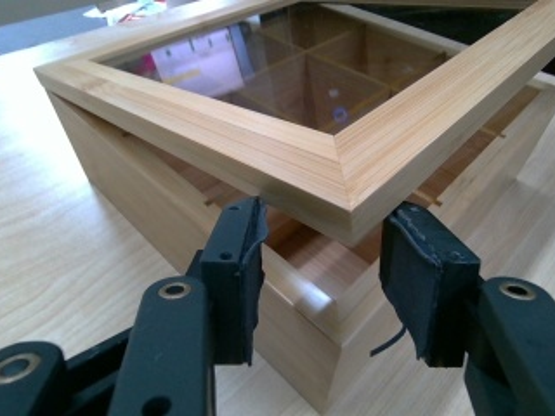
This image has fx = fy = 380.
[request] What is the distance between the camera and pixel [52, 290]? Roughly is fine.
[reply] 22 cm.
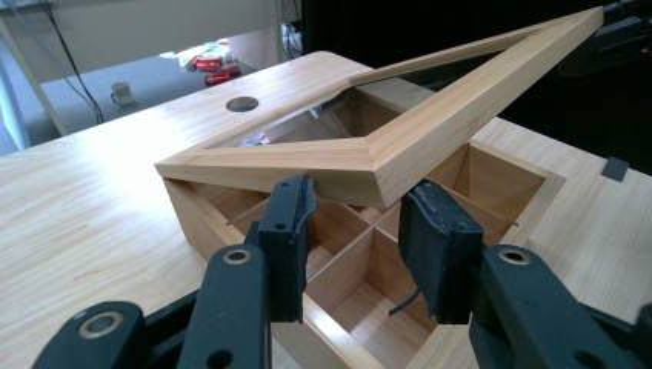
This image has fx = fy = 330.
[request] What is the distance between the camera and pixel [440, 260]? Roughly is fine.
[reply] 7 cm.
